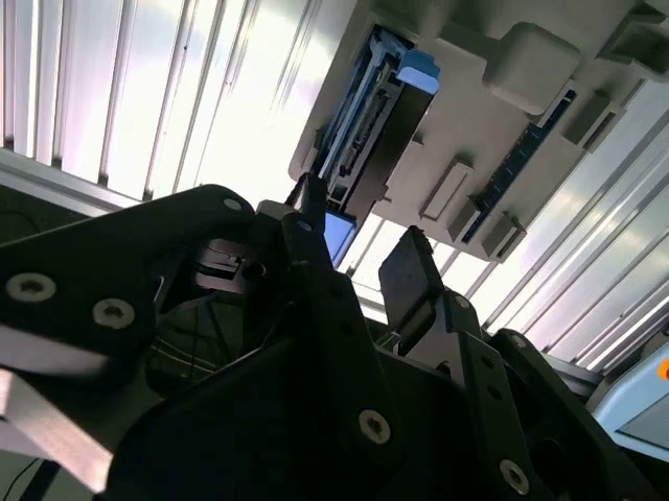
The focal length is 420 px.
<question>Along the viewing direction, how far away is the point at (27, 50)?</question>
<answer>30.9 cm</answer>
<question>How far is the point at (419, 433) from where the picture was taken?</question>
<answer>7.5 cm</answer>
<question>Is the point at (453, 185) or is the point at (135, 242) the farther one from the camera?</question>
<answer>The point at (453, 185)</answer>
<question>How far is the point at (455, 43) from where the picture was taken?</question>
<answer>28.5 cm</answer>
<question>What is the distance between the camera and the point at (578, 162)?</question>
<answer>34.0 cm</answer>
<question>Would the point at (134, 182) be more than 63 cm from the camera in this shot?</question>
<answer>No</answer>
